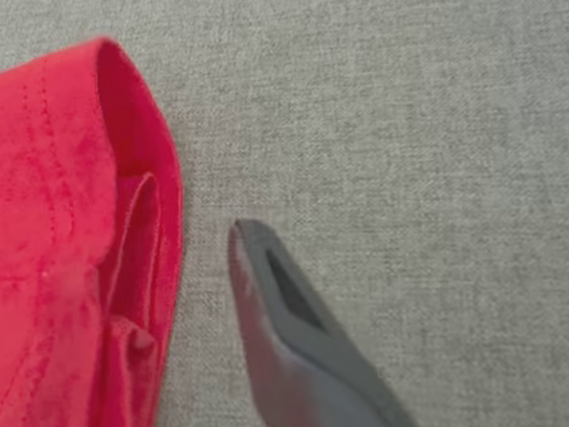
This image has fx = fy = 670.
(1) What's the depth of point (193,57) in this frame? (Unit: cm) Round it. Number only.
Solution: 18
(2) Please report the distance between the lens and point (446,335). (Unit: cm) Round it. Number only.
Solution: 14
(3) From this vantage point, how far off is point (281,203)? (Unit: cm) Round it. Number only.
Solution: 16
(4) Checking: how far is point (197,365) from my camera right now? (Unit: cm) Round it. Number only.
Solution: 14
